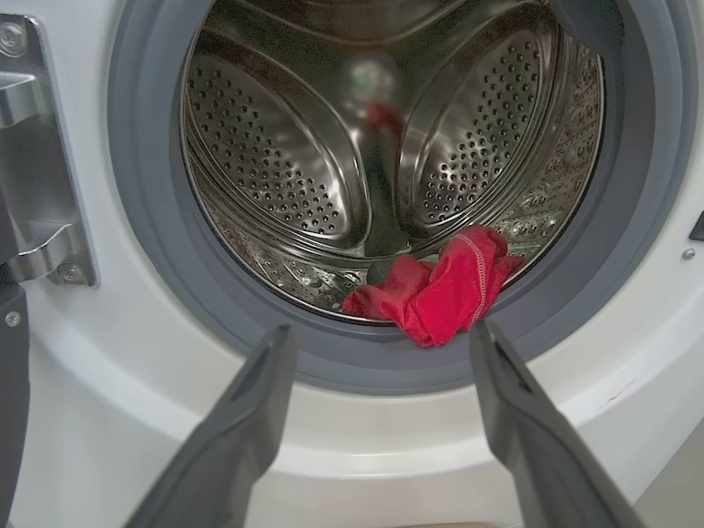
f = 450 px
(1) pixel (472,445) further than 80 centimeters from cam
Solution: no
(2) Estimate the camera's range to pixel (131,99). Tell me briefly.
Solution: From where the picture was taken, pixel (131,99) is about 20.4 centimeters away.
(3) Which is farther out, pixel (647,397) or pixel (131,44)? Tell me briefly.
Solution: Of the two, pixel (647,397) and pixel (131,44), the farther is pixel (647,397).
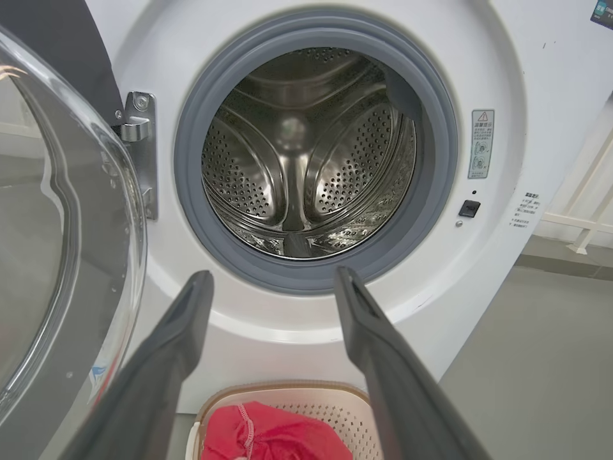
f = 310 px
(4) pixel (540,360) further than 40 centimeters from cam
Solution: yes
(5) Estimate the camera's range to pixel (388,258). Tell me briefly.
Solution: From where the picture was taken, pixel (388,258) is about 41.5 centimeters away.
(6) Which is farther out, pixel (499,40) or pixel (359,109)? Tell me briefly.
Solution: Of the two, pixel (499,40) and pixel (359,109), the farther is pixel (359,109).
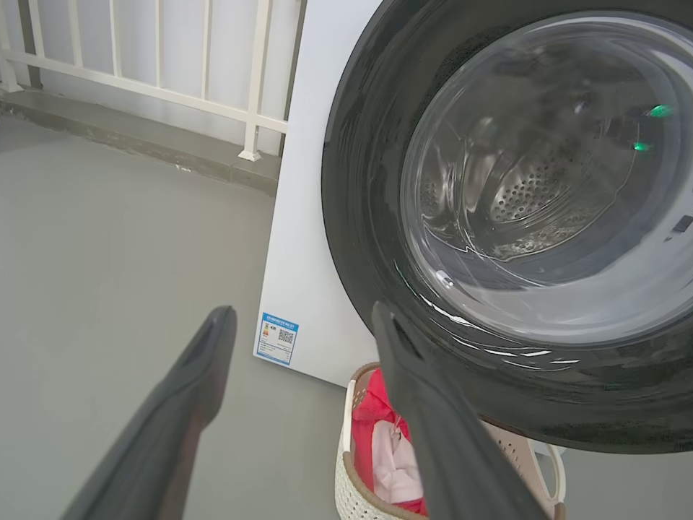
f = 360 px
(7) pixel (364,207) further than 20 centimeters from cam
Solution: yes
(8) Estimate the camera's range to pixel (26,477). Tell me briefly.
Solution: From where the picture was taken, pixel (26,477) is about 38.0 centimeters away.
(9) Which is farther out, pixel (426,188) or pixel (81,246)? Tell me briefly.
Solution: Of the two, pixel (426,188) and pixel (81,246), the farther is pixel (81,246).
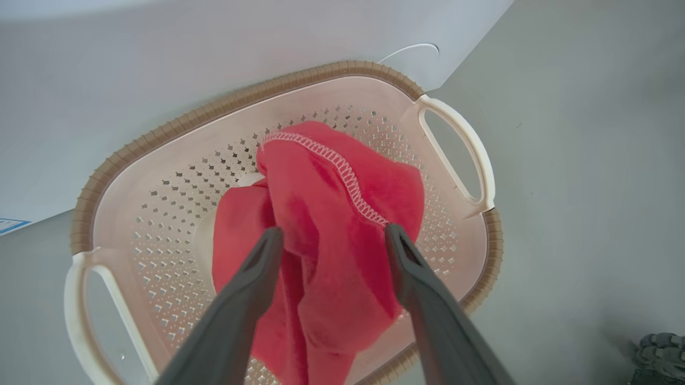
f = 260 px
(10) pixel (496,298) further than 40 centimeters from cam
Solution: no
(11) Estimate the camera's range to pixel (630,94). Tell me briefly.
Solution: From where the picture was taken, pixel (630,94) is about 42.6 centimeters away.
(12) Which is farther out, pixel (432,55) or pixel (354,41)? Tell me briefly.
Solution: Of the two, pixel (432,55) and pixel (354,41), the farther is pixel (432,55).
